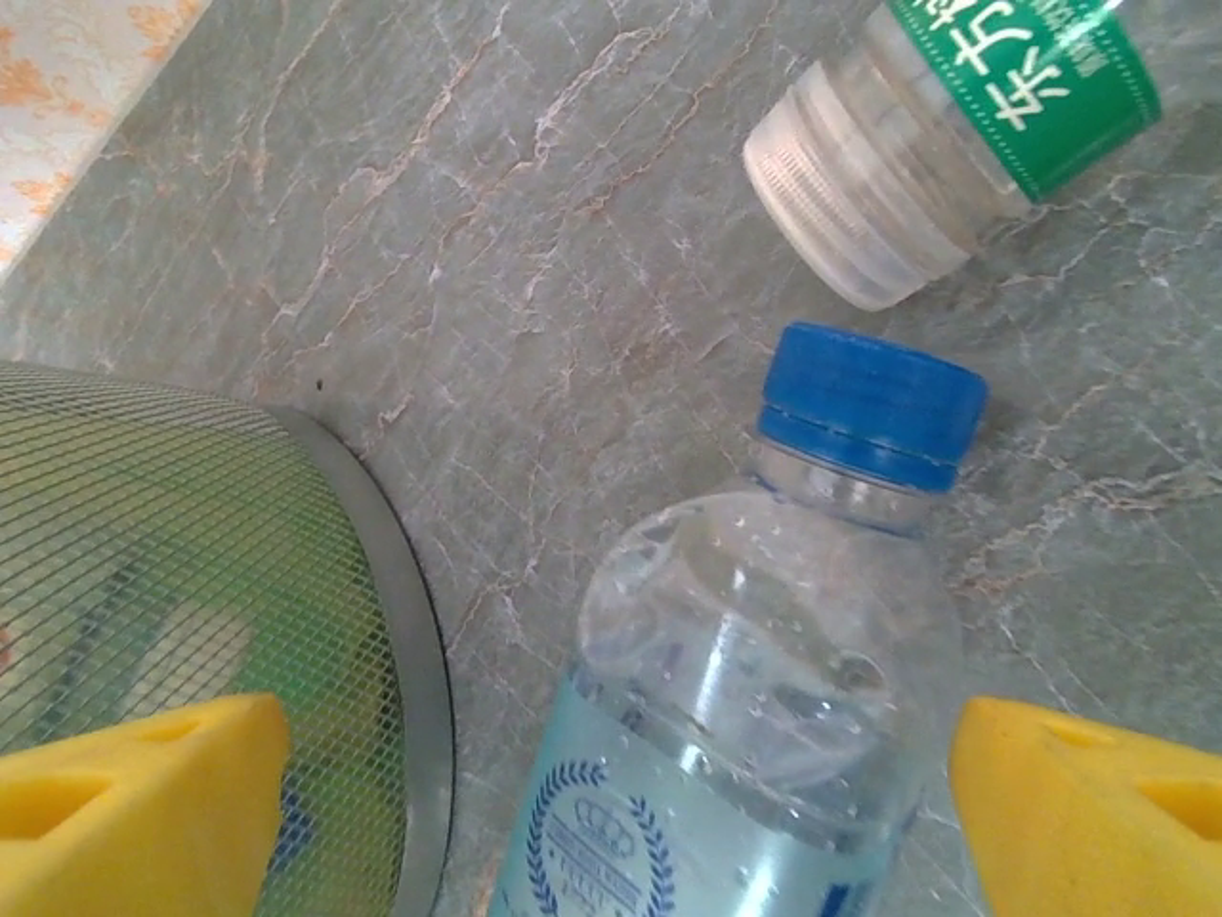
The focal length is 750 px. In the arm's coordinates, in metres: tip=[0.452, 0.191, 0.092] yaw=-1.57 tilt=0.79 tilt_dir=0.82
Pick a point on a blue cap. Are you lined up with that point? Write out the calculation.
Blue cap: pixel (888, 411)
Where the gripper would land if lowered vertically: (675, 710)
Gap right in the image ≈ 0.025 m
Gap up in the image ≈ 0.041 m
Image right, in the arm's axes = (cos(yaw), sin(yaw)) = (cos(-1.57), sin(-1.57)) = (0.001, -1.000)
Image up, in the arm's axes = (-sin(yaw), cos(yaw)) = (1.000, 0.001)
Move = gap right · image right + gap up · image up = 0.025 · (0.001, -1.000) + 0.041 · (1.000, 0.001) = (0.041, -0.025) m
Goal = tip + move = (0.452, 0.191) + (0.041, -0.025) = (0.493, 0.166) m
Distance to move = √(0.041² + (-0.025)²) = 0.048 m
Lined up (within 0.02 m)? 0.048 ≥ 0.02, so no
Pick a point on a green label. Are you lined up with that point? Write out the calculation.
Green label: pixel (1045, 75)
Where the gripper would land if lowered vertically: (675, 710)
Gap right in the image ≈ 0.045 m
Gap up in the image ≈ 0.083 m
Image right, in the arm's axes = (cos(yaw), sin(yaw)) = (cos(-1.57), sin(-1.57)) = (0.001, -1.000)
Image up, in the arm's axes = (-sin(yaw), cos(yaw)) = (1.000, 0.001)
Move = gap right · image right + gap up · image up = 0.045 · (0.001, -1.000) + 0.083 · (1.000, 0.001) = (0.083, -0.045) m
Goal = tip + move = (0.452, 0.191) + (0.083, -0.045) = (0.535, 0.146) m
Distance to move = √(0.083² + (-0.045)²) = 0.094 m
Lined up (within 0.02 m)? 0.094 ≥ 0.02, so no
